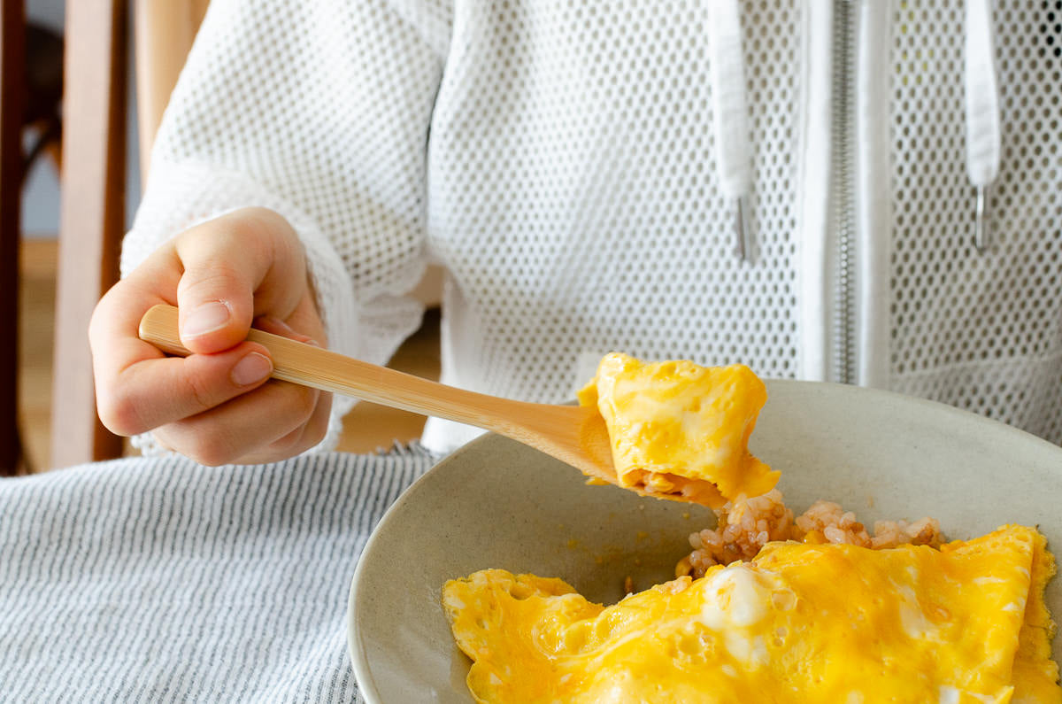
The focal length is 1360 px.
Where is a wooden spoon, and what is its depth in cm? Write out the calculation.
Position in the image: (436, 398)
Edge pixels: (143, 318), (717, 492)
Apparent size = sqrt((717 - 143)**2 + (492 - 318)**2) = 600 px
Real size ~ 17.5 cm
Distance = focal length * real size / apparent size = 1360 * 17.5 / 600 = 39.7 cm
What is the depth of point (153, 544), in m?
0.451
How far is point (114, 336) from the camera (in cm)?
39.4
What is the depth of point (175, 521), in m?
0.457
